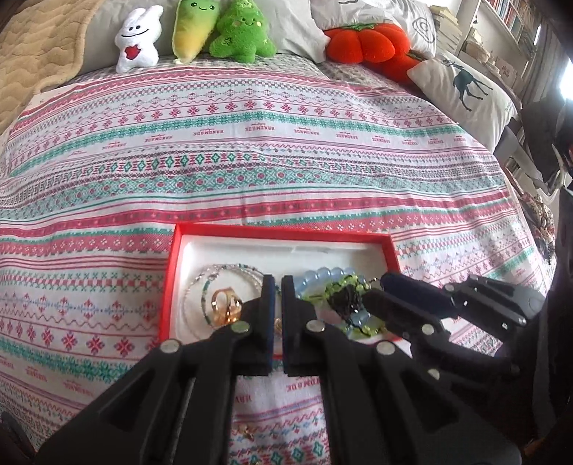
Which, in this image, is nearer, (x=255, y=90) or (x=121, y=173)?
(x=121, y=173)

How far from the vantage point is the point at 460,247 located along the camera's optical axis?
27.3 centimetres

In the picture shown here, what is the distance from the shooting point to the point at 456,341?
0.637ft

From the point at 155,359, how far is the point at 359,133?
0.384 metres

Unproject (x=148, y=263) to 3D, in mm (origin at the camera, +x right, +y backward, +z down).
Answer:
(-122, -173, 29)

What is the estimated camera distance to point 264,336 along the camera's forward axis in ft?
0.241

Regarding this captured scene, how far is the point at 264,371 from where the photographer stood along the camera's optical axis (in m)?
0.066

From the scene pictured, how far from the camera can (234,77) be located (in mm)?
301

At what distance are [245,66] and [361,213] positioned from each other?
1.365 feet

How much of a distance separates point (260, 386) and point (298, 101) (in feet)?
1.238

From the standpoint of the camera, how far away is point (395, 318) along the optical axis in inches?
4.44

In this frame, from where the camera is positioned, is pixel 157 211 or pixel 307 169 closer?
pixel 157 211

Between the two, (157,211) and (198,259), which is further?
(157,211)

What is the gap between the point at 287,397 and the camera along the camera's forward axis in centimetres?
14.7

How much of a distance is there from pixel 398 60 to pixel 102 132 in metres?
0.837

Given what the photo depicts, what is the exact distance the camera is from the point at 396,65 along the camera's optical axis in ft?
1.764

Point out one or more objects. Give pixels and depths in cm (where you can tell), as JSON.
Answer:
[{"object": "dark-stoned ring", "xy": [348, 302]}, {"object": "red box", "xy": [284, 230], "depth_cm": 16.8}, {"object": "blue bead bracelet", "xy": [324, 276]}, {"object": "pale beaded necklace", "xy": [199, 285]}]

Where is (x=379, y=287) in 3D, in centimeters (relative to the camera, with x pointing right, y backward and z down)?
(7.5, -16.7, 4.4)
